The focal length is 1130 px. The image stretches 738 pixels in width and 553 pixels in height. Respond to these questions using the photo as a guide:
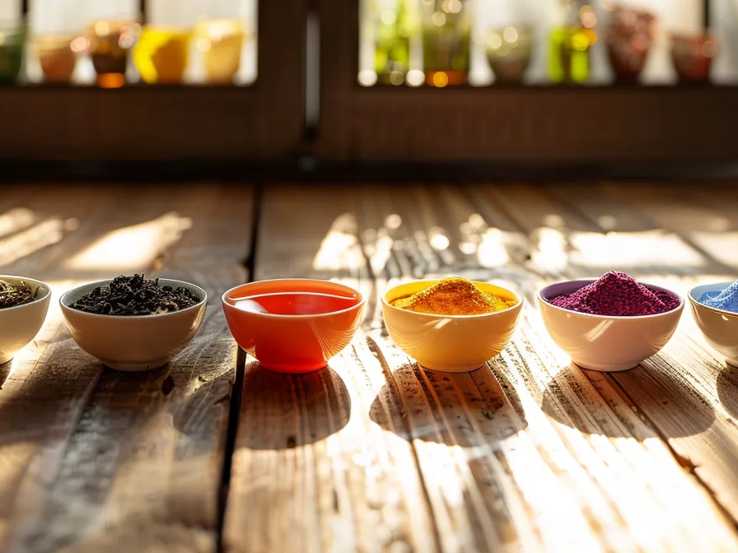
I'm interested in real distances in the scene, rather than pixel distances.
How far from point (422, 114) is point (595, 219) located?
675 millimetres

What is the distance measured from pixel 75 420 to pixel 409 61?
180 cm

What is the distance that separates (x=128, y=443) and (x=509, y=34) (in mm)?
1884

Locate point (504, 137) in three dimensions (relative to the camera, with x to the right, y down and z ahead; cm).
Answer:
(31, -32, 256)

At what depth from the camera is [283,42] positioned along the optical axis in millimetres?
2463

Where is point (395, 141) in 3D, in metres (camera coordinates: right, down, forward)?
(0.06, -0.30, 2.54)

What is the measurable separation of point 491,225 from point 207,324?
0.83m

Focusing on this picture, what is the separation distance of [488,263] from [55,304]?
0.60 metres

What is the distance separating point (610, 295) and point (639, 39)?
1.65m

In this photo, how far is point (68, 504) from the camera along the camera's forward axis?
2.37 feet

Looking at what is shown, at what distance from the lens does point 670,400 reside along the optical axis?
945 millimetres

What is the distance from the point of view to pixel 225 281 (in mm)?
1436

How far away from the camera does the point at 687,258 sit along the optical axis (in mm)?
1605

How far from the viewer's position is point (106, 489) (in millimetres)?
746

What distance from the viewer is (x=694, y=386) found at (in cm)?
98

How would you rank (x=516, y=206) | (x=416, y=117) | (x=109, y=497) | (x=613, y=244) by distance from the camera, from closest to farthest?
(x=109, y=497) < (x=613, y=244) < (x=516, y=206) < (x=416, y=117)

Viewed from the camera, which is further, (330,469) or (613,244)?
(613,244)

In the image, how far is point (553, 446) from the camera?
33.0 inches

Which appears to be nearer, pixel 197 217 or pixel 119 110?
pixel 197 217

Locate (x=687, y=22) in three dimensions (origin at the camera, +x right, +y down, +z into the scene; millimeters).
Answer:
(731, -584, 2596)

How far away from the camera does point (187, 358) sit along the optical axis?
41.6 inches

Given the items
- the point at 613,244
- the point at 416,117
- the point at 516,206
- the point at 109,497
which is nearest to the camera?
the point at 109,497
